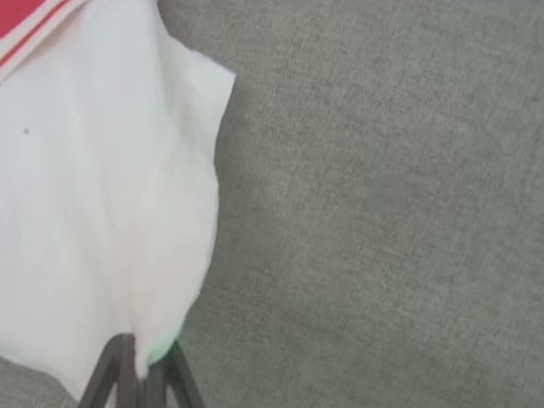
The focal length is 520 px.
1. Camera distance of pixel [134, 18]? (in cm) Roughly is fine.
17 centimeters
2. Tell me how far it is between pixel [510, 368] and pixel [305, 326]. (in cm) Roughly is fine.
6 centimeters
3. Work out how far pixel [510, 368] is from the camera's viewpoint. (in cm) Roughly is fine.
19 centimeters
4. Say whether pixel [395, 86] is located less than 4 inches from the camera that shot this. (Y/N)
N
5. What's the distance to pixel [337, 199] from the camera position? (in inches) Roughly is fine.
8 inches
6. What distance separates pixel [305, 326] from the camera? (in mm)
184 millimeters
